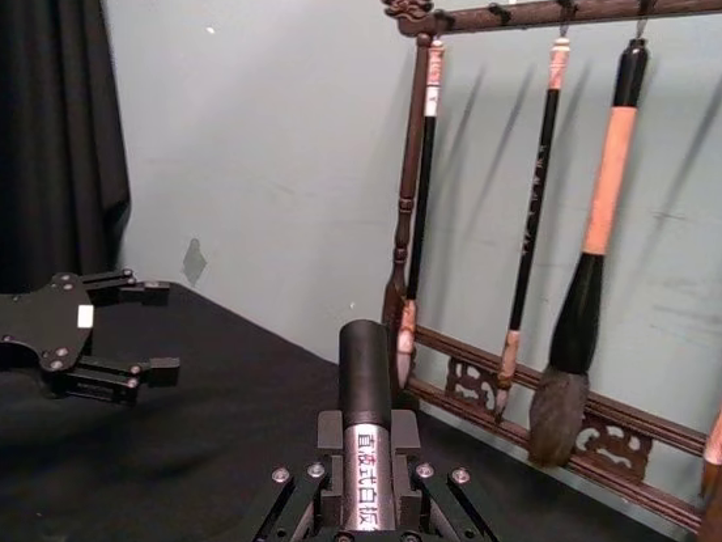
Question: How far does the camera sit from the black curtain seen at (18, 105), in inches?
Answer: Close to 31.2 in.

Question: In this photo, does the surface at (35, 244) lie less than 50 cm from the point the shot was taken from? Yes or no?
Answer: No

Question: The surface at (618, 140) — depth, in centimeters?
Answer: Roughly 28.1 cm from the viewpoint.

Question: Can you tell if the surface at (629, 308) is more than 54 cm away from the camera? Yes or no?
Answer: No

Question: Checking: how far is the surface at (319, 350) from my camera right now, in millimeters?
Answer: Its depth is about 594 mm.

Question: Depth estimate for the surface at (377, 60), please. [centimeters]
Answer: Maybe 47.9 cm.

